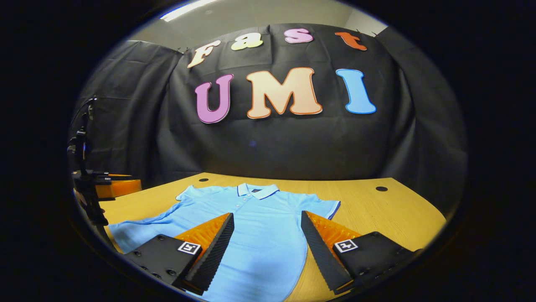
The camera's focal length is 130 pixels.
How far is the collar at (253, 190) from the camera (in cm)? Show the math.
True span ≈ 15.0 cm
Endpoints: (237, 190), (275, 192)
Apparent span = √((275 - 237)² + (192 - 190)²) = 38 px
Depth = focal length · true span / apparent span = 130 · 15.0 / 38 = 51.3 cm
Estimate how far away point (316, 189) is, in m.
0.486
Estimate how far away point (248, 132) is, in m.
0.667
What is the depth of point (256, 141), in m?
0.667
